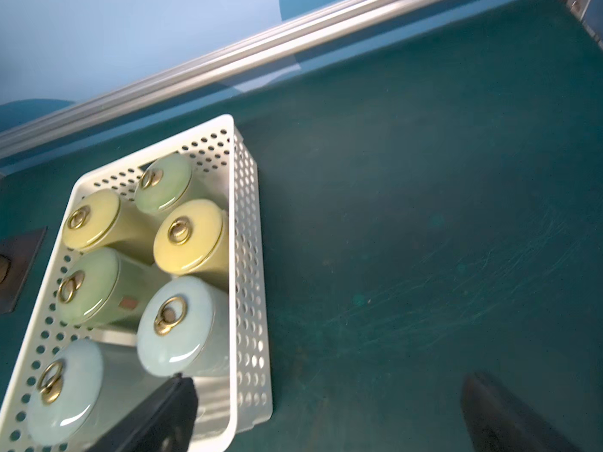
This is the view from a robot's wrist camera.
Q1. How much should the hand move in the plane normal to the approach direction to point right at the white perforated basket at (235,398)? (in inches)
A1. left 2.7 in and down 4.7 in

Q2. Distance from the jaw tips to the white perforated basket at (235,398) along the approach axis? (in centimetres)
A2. 8.4 cm

